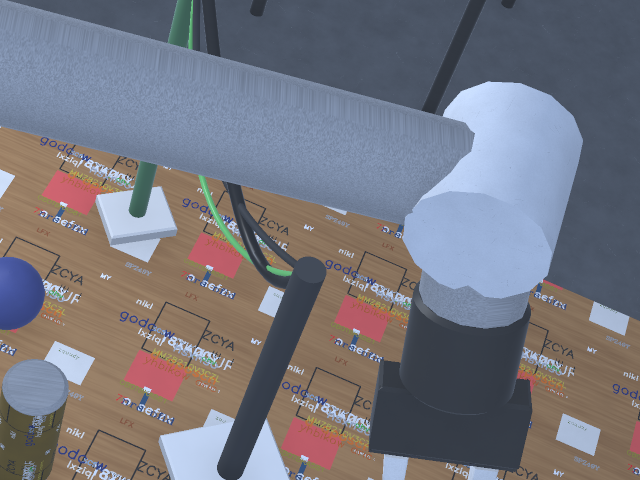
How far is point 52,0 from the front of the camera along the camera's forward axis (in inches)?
109.09

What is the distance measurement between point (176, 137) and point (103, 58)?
5.2cm

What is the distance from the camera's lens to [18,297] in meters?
1.35

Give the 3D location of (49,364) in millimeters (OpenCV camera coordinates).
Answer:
(-220, 101, 1232)

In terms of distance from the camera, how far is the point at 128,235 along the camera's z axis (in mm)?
1481

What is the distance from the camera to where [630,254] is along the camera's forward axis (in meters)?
2.74

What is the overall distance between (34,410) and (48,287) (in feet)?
0.83

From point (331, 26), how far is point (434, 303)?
2120 millimetres

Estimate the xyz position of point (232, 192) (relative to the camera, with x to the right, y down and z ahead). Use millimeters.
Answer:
(-71, -39, 1233)

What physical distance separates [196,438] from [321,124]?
0.65m

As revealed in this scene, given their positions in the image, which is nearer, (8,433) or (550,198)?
(550,198)

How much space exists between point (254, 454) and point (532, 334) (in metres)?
0.34

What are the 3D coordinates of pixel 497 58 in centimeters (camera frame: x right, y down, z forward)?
(34.7, -35.5, 296.7)

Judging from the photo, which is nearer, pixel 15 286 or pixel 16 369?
pixel 16 369

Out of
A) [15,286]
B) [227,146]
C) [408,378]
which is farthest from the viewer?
[15,286]

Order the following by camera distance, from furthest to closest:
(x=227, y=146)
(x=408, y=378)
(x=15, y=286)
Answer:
(x=15, y=286) > (x=408, y=378) > (x=227, y=146)

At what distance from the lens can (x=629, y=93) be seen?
2999 millimetres

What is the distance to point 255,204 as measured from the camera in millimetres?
1561

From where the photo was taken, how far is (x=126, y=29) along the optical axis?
9.095 ft

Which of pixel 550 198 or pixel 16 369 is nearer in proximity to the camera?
pixel 550 198

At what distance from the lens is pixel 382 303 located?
4.999 feet

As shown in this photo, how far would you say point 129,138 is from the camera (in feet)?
2.46

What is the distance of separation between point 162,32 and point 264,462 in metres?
1.56
